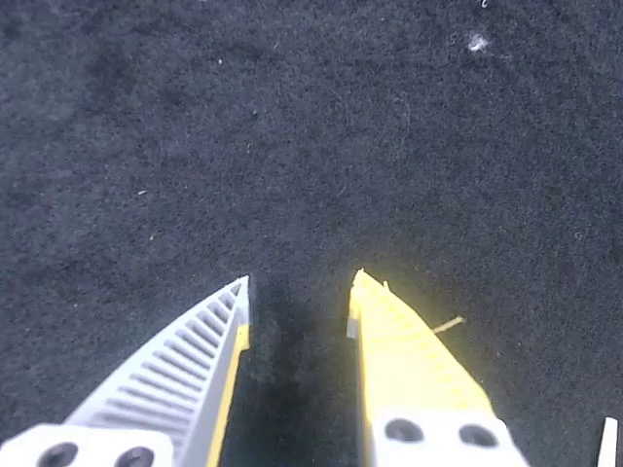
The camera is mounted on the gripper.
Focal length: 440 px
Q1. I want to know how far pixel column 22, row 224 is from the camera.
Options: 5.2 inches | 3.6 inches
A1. 5.2 inches

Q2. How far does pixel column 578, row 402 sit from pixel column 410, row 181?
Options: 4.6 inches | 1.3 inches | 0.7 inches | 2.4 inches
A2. 4.6 inches

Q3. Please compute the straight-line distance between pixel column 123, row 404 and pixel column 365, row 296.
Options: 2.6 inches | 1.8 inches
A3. 2.6 inches

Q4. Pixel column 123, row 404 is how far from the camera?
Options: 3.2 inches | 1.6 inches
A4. 3.2 inches

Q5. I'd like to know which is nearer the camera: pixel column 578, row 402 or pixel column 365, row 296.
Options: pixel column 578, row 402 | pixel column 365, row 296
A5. pixel column 365, row 296

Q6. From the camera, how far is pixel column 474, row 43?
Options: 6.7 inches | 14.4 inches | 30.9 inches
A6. 6.7 inches

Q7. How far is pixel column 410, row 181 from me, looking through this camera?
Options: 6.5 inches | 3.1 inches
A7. 6.5 inches

